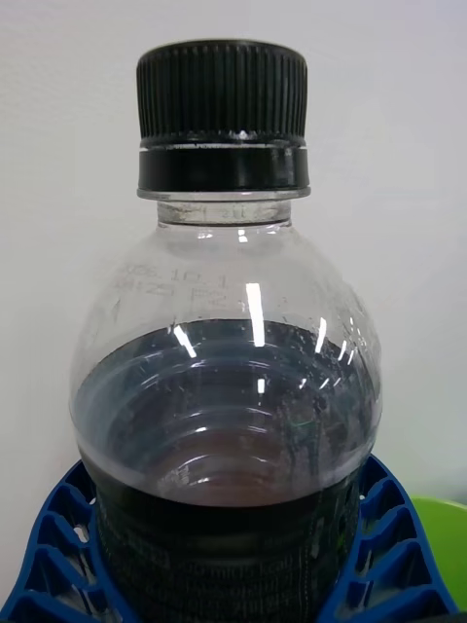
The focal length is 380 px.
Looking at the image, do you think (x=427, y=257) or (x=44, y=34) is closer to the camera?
(x=44, y=34)

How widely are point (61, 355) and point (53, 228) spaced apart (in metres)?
0.072

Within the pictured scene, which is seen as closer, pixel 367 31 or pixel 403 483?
pixel 367 31

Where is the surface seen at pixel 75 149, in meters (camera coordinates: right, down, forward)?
(-0.083, -0.087, 0.201)

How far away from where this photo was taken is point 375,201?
257mm

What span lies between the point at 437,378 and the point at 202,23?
0.990 feet

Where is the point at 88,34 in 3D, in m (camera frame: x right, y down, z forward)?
(-0.073, -0.142, 0.192)

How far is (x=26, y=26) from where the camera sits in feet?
0.607

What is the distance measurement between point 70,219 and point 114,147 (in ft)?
0.150

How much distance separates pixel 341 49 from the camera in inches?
9.00

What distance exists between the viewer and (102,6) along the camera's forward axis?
0.192 metres

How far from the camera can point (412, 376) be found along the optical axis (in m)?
0.306

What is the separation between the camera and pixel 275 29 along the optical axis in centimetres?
21.6

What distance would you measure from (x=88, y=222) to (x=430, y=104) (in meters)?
0.234

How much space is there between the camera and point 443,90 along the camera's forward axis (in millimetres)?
253

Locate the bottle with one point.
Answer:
[230,370]

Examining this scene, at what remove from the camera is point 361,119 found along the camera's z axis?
242 mm
